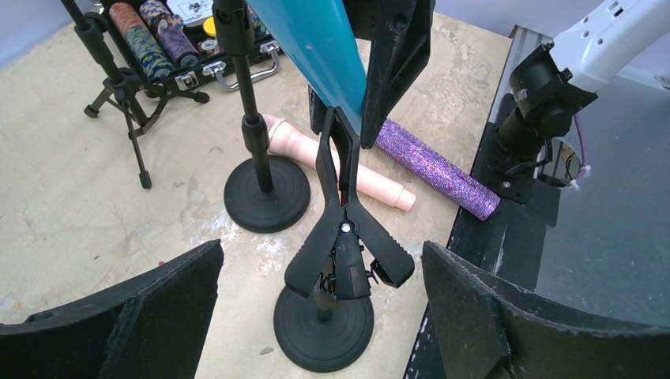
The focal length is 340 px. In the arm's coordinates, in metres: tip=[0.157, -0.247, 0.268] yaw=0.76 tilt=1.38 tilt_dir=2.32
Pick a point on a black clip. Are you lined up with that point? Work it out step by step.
Black clip: pixel (345, 224)
Spot straight below the gripper: (322, 248)
Gap right in the image: about 0.009 m
Gap up in the image: about 0.002 m
Image right, in the arm's axes = (cos(yaw), sin(yaw)) = (cos(0.76), sin(0.76)) = (0.725, 0.689)
Image up, in the arm's axes = (-sin(yaw), cos(yaw)) = (-0.689, 0.725)
Move = gap right * image right + gap up * image up = 0.009 * (0.725, 0.689) + 0.002 * (-0.689, 0.725) = (0.005, 0.008) m
Target = tip + move = (0.157, -0.247) + (0.005, 0.008) = (0.162, -0.239) m
Distance to move = sqrt(0.005^2 + 0.008^2) = 0.009 m
Lined up (within 0.02 m)? 0.009 < 0.02, so yes
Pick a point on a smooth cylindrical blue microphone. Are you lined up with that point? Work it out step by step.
Smooth cylindrical blue microphone: pixel (308, 25)
Spot straight below the gripper: (322, 248)
Gap right in the image: about -0.008 m
Gap up in the image: about 0.074 m
Image right, in the arm's axes = (cos(yaw), sin(yaw)) = (cos(0.76), sin(0.76)) = (0.725, 0.689)
Image up, in the arm's axes = (-sin(yaw), cos(yaw)) = (-0.689, 0.725)
Move = gap right * image right + gap up * image up = -0.008 * (0.725, 0.689) + 0.074 * (-0.689, 0.725) = (-0.057, 0.048) m
Target = tip + move = (0.157, -0.247) + (-0.057, 0.048) = (0.100, -0.199) m
Distance to move = sqrt((-0.057)^2 + 0.048^2) = 0.075 m
Lined up (within 0.02 m)? 0.075 >= 0.02, so no
